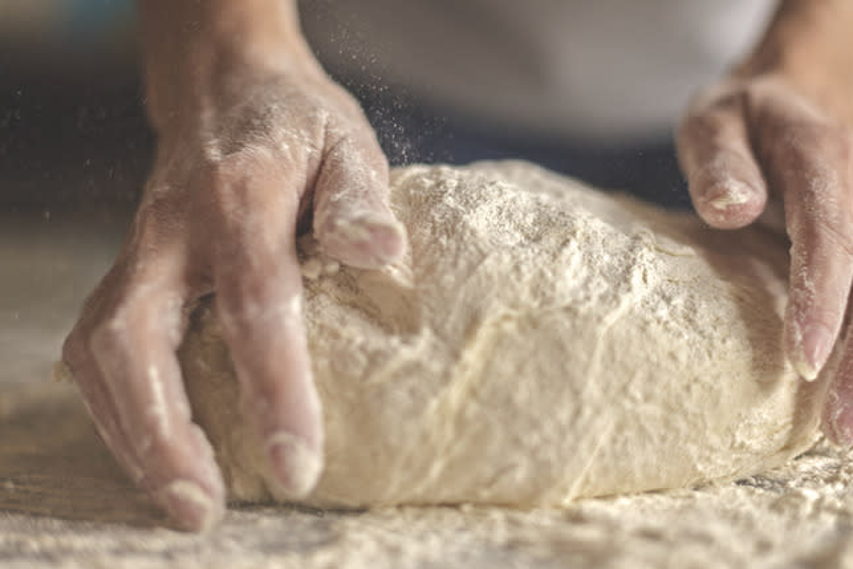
Tell me the distance from the viewpoint to the dough. In millimetres, please. Format: JSON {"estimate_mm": 315}
Estimate how far from the lens the spot at column 293, row 175 is. In millimetres, please. Format: JSON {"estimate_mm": 328}
What's the distance from my viewpoint to the spot at column 525, row 487 in millimetres? Format: JSON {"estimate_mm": 312}
Estimate the true distance between the dough at column 531, row 353 and the spot at column 292, row 468. In millimetres, please. Format: JSON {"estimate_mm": 66}
How far are the spot at column 525, row 487 and the spot at column 427, row 437 from each other in millimetres? Format: JSON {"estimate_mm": 28}
What's the range from the camera to the spot at column 427, row 437 in millimetres? Format: JSON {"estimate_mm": 309}
What distance is the spot at column 292, row 468 from the camera at in millimetres? Format: JSON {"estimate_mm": 291}
